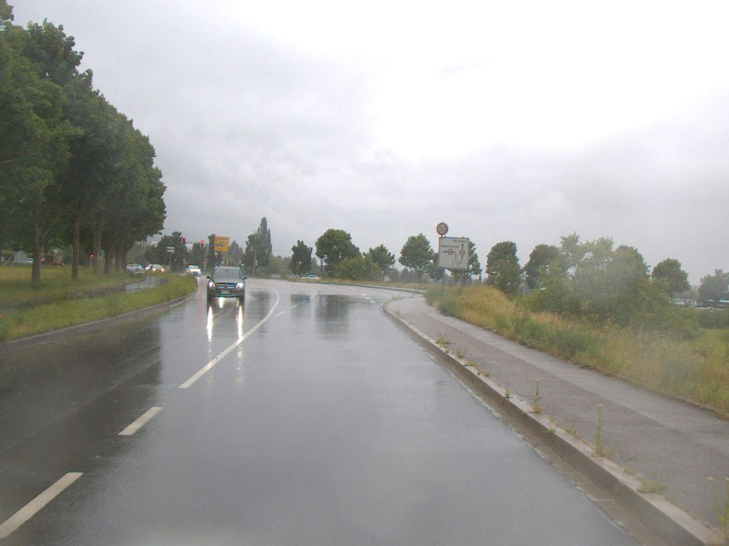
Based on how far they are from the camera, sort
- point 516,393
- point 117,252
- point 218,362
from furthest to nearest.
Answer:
point 117,252
point 218,362
point 516,393

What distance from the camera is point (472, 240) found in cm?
3910

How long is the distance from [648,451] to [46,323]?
15048mm

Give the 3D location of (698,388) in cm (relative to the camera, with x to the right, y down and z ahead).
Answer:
(393, 130, 936)

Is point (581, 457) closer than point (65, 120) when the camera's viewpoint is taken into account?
Yes

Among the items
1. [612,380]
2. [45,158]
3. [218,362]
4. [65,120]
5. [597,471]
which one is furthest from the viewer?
[65,120]

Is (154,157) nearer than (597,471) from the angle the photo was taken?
No

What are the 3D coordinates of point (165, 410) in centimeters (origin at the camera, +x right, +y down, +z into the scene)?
(-222, 146, 874)

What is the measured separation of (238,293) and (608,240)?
18.4m

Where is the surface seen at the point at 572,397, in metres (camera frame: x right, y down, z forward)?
(2.42, 1.39, 9.24)

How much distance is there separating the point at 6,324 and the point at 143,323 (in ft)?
33.5

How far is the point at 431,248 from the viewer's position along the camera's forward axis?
3935 cm

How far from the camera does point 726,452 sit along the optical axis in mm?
6394

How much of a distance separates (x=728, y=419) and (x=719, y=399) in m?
0.75

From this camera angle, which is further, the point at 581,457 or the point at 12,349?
the point at 12,349

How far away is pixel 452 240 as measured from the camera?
39259 millimetres

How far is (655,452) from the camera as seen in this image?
20.9 ft

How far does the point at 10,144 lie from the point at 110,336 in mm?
9593

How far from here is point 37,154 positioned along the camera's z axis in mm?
27870

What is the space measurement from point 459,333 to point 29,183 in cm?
2080

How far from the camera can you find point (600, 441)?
21.4 feet

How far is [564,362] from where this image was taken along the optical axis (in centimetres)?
1310

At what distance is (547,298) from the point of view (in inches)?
1076
